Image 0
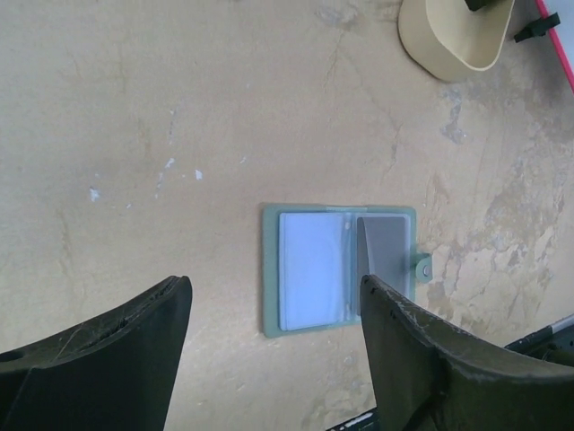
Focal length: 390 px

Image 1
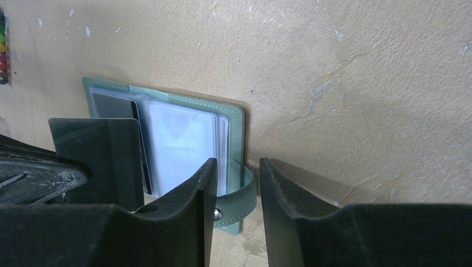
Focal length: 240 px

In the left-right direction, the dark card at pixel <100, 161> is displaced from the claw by 10.2 cm left.
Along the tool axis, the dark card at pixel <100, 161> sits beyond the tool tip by 1.5 cm.
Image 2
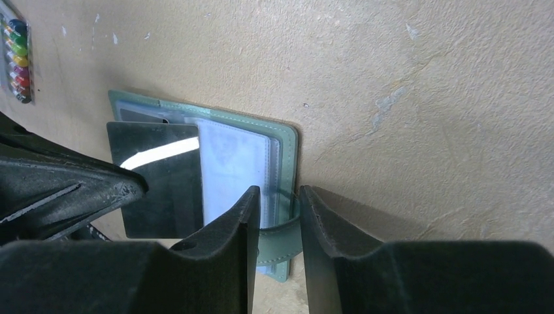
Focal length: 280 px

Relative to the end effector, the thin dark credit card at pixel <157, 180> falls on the left.
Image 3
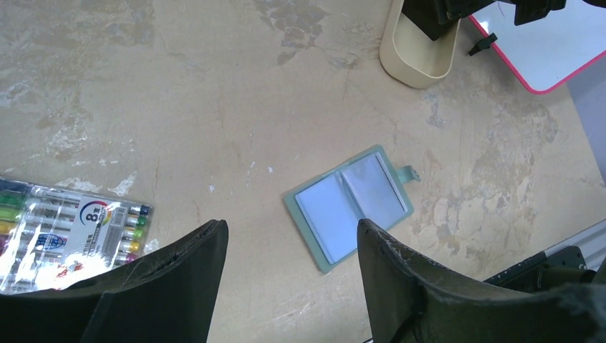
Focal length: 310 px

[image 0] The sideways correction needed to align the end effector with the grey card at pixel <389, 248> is 9.4 cm right.
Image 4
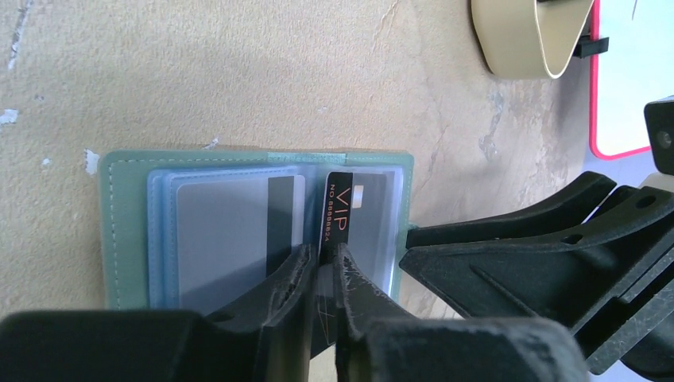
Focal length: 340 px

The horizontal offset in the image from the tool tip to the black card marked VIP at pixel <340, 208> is 0.7 cm right.
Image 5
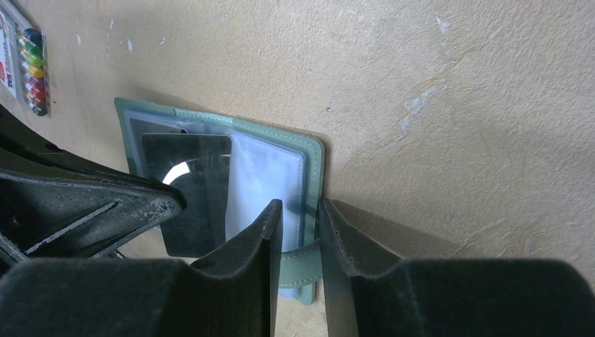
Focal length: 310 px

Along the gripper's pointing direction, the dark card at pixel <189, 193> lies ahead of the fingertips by 2.9 cm.
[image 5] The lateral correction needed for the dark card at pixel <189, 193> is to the left.
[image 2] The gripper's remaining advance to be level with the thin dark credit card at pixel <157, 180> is 2.4 cm.
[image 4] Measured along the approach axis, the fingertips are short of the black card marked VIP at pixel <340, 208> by 1.9 cm.
